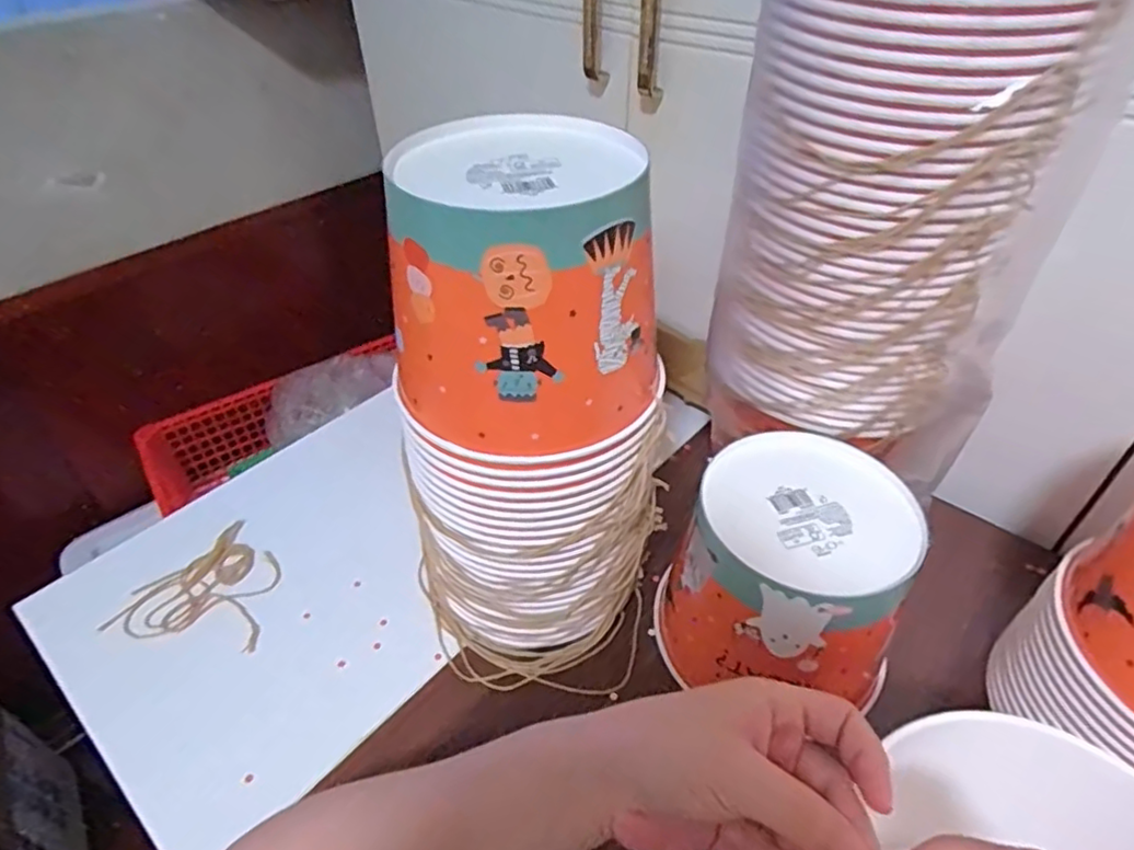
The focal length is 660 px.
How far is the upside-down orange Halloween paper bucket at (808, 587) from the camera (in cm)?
44.1
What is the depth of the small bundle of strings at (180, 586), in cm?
51.3
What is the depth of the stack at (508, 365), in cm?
40.9
